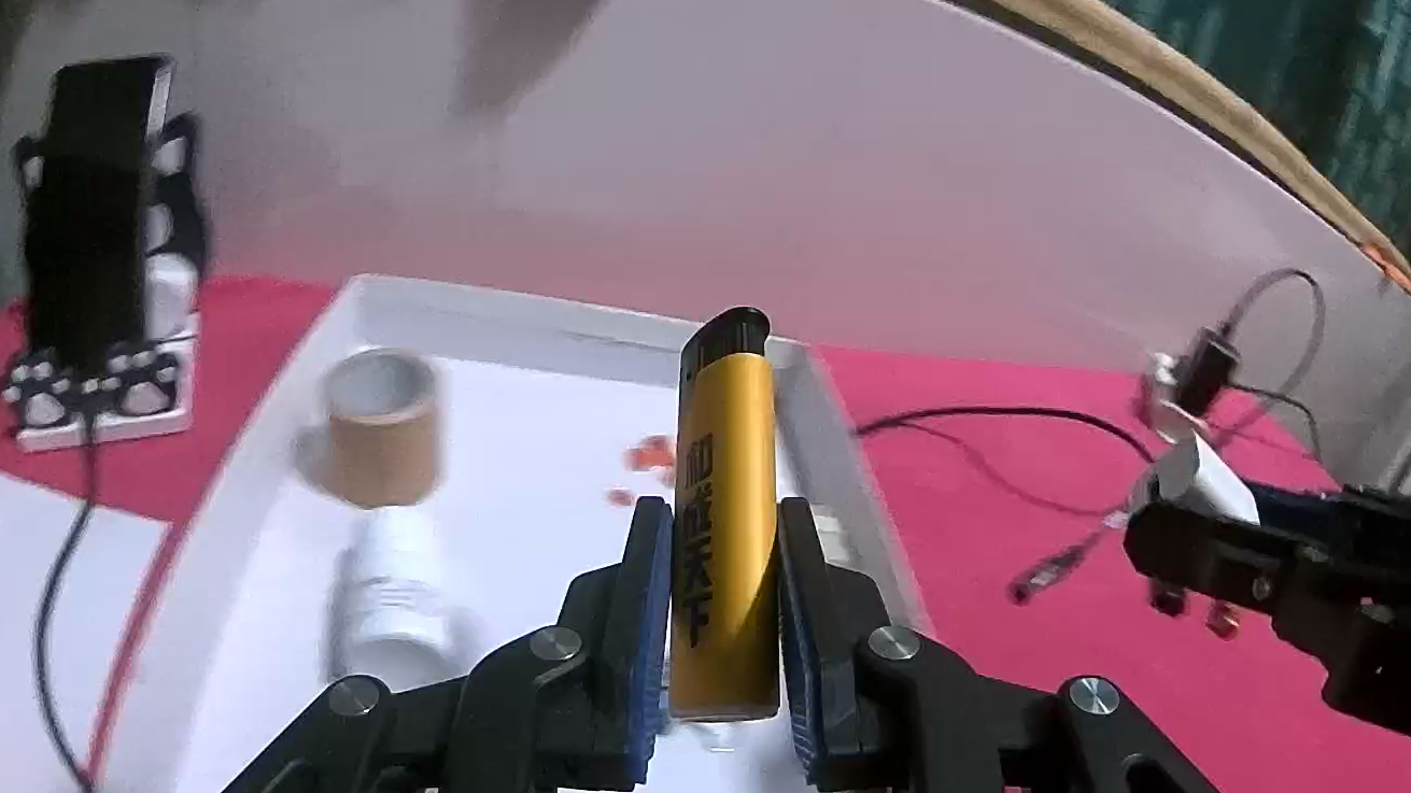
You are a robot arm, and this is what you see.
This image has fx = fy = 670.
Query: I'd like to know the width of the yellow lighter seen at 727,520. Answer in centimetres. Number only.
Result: 1.8
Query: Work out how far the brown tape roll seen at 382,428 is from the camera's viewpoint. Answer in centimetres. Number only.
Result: 22.4
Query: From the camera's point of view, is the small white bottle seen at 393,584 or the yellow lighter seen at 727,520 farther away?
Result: small white bottle
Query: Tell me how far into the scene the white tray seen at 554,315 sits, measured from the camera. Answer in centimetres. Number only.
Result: 34.3
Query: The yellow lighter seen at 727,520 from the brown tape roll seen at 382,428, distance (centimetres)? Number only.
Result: 16.8
